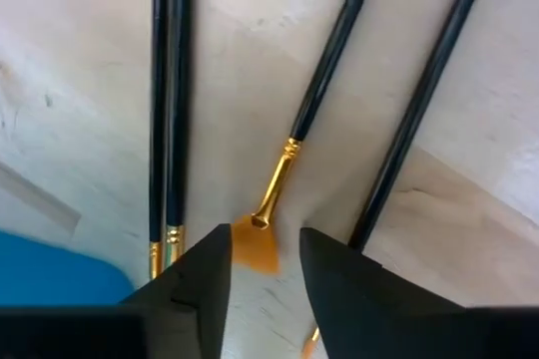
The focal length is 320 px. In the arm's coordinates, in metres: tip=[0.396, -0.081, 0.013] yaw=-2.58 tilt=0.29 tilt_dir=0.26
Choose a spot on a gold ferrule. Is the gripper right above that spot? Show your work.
Gold ferrule: pixel (262, 217)
Where the gripper would land: (267, 238)
Offset right in the image ≈ -0.002 m
Offset up in the image ≈ 0.008 m
Image right, in the arm's axes = (cos(yaw), sin(yaw)) = (cos(-2.58), sin(-2.58)) = (-0.846, -0.533)
Image up, in the arm's axes = (-sin(yaw), cos(yaw)) = (0.533, -0.846)
Move = offset right * image right + offset up * image up = -0.002 * (-0.846, -0.533) + 0.008 * (0.533, -0.846) = (0.006, -0.006) m
Goal = tip + move = (0.396, -0.081) + (0.006, -0.006) = (0.402, -0.087) m
Length of the move = sqrt(0.006^2 + (-0.006)^2) = 0.008 m
Lined up (within 0.02 m)? 0.008 < 0.02, so yes
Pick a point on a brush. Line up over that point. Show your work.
Brush: pixel (256, 253)
Where the gripper would land: (267, 238)
Offset right in the image ≈ -0.004 m
Offset up in the image ≈ -0.006 m
Image right, in the arm's axes = (cos(yaw), sin(yaw)) = (cos(-2.58), sin(-2.58)) = (-0.846, -0.533)
Image up, in the arm's axes = (-sin(yaw), cos(yaw)) = (0.533, -0.846)
Move = offset right * image right + offset up * image up = -0.004 * (-0.846, -0.533) + (-0.006) * (0.533, -0.846) = (0.000, 0.007) m
Goal = tip + move = (0.396, -0.081) + (0.000, 0.007) = (0.396, -0.074) m
Length of the move = sqrt(0.000^2 + 0.007^2) = 0.007 m
Lined up already (within 0.02 m)? 0.007 < 0.02, so yes
